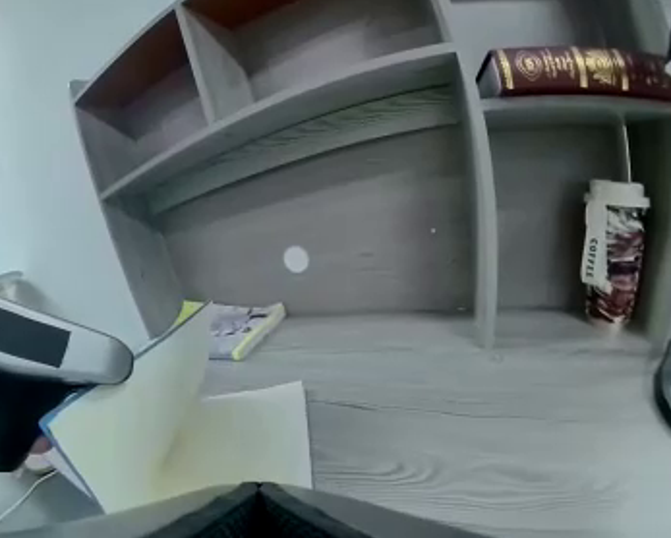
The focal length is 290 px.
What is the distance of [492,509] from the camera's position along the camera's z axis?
148mm

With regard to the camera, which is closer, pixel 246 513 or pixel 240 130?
pixel 246 513

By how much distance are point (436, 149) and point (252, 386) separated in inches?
16.37

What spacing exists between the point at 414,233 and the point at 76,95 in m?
0.675

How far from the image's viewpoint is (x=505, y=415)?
0.772ft

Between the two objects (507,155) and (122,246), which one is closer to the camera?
(507,155)

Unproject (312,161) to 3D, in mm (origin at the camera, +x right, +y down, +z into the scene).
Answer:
(-34, -176, 486)

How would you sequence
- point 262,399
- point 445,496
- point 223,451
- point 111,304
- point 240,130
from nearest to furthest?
point 445,496 → point 223,451 → point 262,399 → point 240,130 → point 111,304

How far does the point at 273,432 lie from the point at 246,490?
0.623 feet

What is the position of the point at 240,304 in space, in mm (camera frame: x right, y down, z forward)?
(-202, 73, 602)

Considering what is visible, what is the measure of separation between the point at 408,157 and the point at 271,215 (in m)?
0.248

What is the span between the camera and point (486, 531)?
0.134 meters

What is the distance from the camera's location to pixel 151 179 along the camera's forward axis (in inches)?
18.60

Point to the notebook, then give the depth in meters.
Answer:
(231, 424), 0.268 meters

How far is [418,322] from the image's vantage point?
17.94 inches

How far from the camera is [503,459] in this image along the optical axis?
18.8 cm

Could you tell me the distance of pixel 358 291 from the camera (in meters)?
0.525

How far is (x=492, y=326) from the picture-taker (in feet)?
1.111
